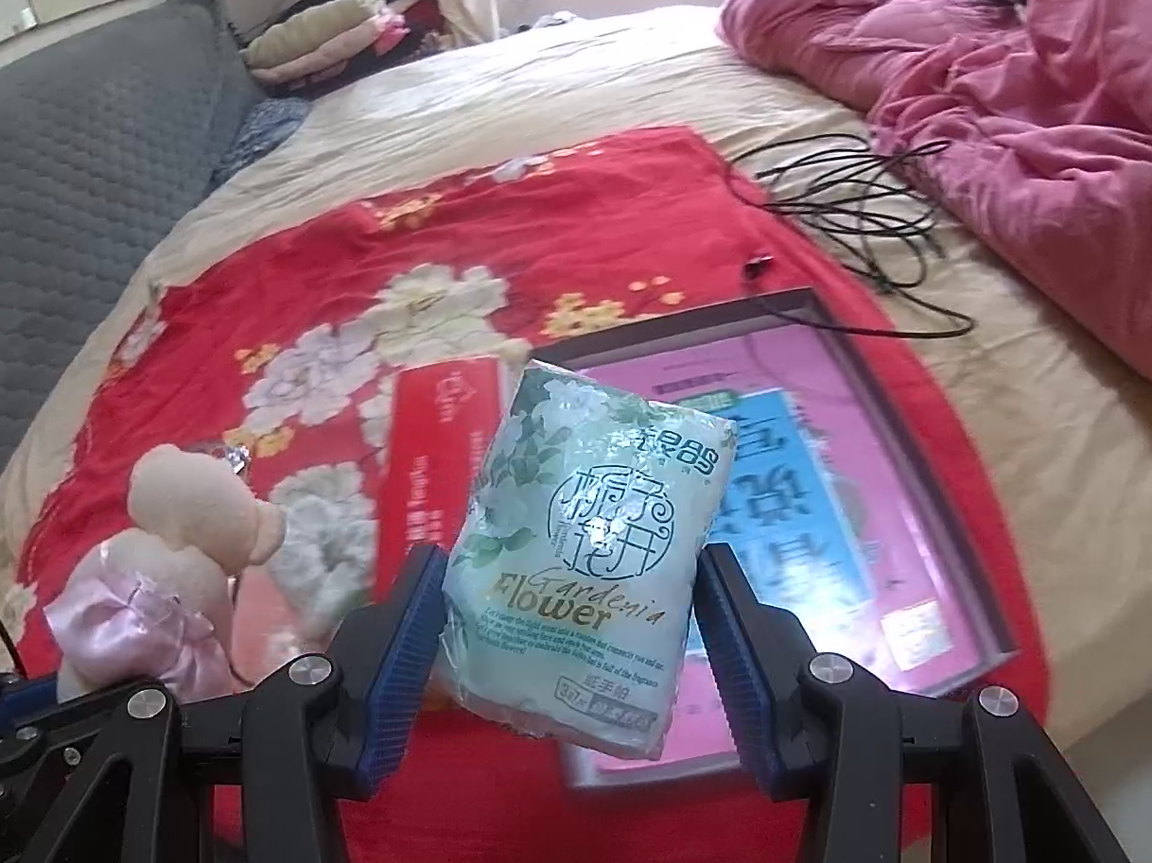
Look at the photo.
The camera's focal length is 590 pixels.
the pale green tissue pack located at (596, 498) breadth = 0.048 m
